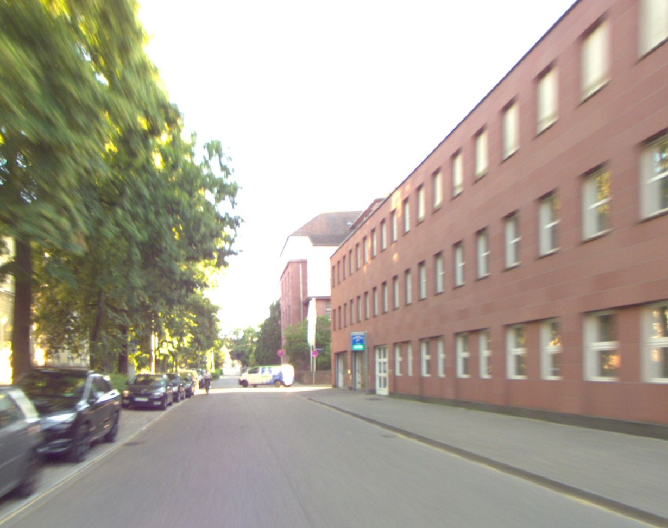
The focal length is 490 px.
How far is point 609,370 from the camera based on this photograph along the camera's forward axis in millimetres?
12011

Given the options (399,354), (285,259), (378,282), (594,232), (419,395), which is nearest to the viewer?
(594,232)

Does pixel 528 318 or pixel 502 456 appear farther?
pixel 528 318

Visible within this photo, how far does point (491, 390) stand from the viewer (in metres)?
15.3

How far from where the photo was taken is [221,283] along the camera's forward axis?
39.2m

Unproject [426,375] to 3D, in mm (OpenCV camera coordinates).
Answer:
(3550, 4485, 20377)

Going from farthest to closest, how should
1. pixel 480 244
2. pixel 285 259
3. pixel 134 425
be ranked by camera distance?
pixel 285 259, pixel 480 244, pixel 134 425

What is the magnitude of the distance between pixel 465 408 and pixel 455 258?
5.06 meters

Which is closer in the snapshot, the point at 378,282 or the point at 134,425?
the point at 134,425

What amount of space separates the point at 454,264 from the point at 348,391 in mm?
13736

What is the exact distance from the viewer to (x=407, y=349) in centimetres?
2219

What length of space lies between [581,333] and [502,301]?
323 cm

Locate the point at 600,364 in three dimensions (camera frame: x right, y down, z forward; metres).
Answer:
(5.67, 2.31, 12.01)

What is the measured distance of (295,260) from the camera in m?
62.1

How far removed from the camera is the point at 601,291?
38.3 ft

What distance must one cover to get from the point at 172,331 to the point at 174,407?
12582 mm

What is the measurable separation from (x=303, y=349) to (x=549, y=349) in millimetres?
38826

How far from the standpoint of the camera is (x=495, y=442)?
10338 millimetres

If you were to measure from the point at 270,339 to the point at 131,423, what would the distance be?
61.0 m

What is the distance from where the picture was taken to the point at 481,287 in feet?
53.8

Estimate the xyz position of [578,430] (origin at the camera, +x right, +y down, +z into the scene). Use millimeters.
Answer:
(5290, 3751, 11731)

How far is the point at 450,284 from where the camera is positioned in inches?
726

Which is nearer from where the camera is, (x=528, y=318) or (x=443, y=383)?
(x=528, y=318)
